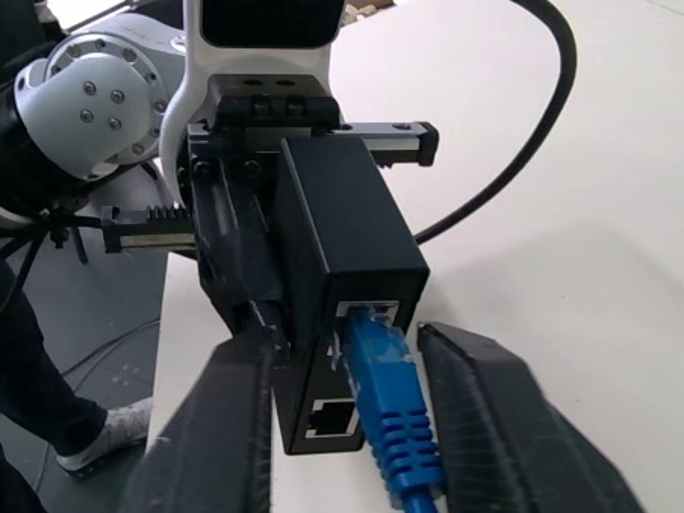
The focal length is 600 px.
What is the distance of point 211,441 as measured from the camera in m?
0.07

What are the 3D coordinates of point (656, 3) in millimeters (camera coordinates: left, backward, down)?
(-220, -450, -177)

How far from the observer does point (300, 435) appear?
0.12 meters

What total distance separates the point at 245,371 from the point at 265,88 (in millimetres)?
108

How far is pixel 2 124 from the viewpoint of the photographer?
0.807 ft

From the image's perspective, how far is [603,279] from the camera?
26.6 cm

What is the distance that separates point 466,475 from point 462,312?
201mm

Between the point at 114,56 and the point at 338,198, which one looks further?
the point at 114,56

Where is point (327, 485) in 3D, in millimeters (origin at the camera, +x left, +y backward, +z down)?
(5, -223, 87)

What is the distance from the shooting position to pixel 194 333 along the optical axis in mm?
299

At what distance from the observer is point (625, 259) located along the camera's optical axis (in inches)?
10.69

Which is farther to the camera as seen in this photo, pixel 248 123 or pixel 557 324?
pixel 557 324

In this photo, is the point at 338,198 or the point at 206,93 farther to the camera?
the point at 206,93

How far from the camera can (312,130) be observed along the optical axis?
16.5 centimetres

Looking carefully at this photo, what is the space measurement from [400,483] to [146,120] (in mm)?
203

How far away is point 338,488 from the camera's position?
221 mm

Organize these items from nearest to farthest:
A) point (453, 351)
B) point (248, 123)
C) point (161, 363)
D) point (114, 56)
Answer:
point (453, 351) → point (248, 123) → point (114, 56) → point (161, 363)

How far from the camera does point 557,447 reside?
67 mm

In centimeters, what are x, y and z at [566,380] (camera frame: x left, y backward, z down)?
(-8.5, -23.2, 4.7)

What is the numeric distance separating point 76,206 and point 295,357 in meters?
0.21

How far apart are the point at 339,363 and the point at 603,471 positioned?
5.1 centimetres

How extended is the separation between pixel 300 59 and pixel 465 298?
0.466ft

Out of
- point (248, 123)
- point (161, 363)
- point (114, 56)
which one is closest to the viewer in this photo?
point (248, 123)
